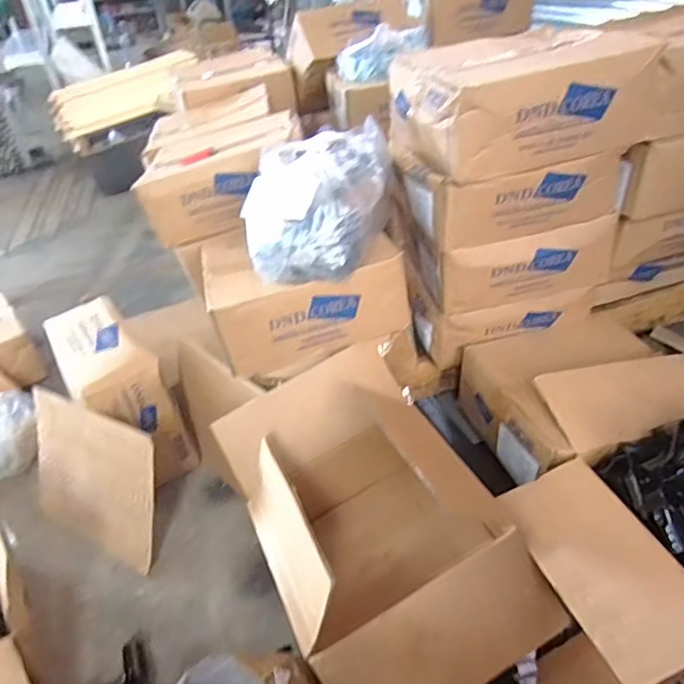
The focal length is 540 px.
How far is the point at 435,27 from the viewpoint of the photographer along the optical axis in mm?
1690

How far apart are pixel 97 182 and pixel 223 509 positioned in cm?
208.1

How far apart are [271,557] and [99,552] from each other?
1.301ft

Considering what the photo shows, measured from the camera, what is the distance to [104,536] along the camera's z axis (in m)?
0.95

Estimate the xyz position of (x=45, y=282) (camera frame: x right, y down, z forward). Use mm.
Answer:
(-1034, -206, 1869)

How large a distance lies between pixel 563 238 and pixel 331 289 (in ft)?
1.35

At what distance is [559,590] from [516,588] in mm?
52

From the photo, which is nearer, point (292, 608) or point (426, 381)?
point (292, 608)

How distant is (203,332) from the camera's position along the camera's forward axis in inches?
41.45

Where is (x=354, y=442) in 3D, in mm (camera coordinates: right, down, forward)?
(20, 167, 893)

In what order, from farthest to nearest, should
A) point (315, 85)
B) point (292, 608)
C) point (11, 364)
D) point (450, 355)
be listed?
1. point (315, 85)
2. point (11, 364)
3. point (450, 355)
4. point (292, 608)

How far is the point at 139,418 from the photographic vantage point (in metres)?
0.96

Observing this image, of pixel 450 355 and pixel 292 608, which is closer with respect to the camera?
pixel 292 608

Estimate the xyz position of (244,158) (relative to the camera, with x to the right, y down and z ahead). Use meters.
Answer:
(-0.200, -0.376, 1.101)

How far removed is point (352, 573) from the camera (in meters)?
0.83

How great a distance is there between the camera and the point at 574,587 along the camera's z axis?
63.3 centimetres

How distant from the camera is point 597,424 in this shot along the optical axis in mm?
813

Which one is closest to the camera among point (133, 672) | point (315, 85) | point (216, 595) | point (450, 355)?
point (133, 672)

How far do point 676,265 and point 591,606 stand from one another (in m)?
0.81

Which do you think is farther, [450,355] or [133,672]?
[450,355]

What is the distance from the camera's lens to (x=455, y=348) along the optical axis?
100.3cm

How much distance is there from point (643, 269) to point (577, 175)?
1.351 ft

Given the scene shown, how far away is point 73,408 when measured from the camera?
92.8 centimetres
